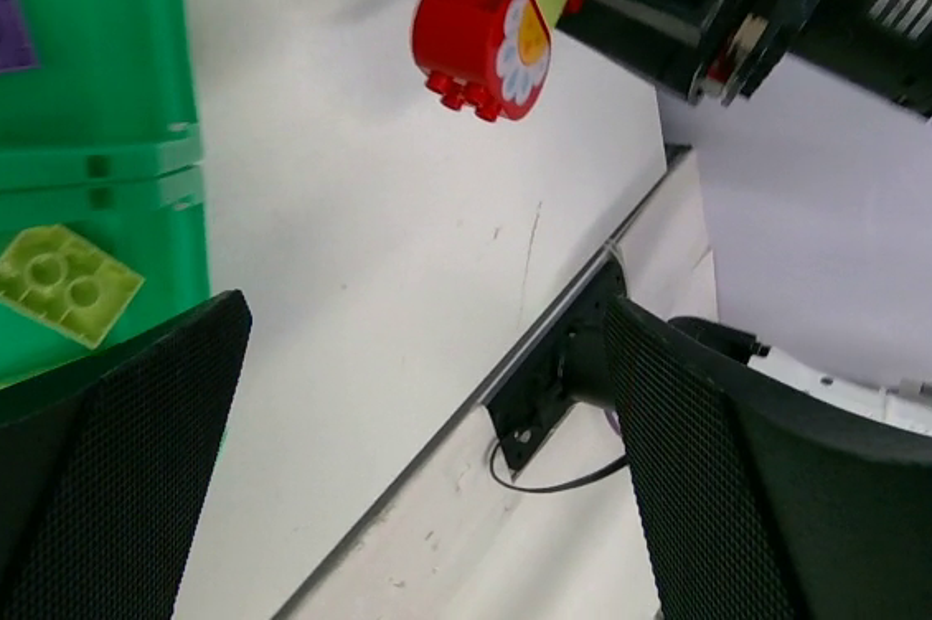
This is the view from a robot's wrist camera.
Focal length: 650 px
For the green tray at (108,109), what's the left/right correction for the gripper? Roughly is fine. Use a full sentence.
The TCP must translate sideways to align with the green tray at (108,109), by 13 centimetres left.
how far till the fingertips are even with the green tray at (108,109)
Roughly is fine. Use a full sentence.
The forward distance from the fingertips along the tool axis to the green tray at (108,109) is 11 centimetres.
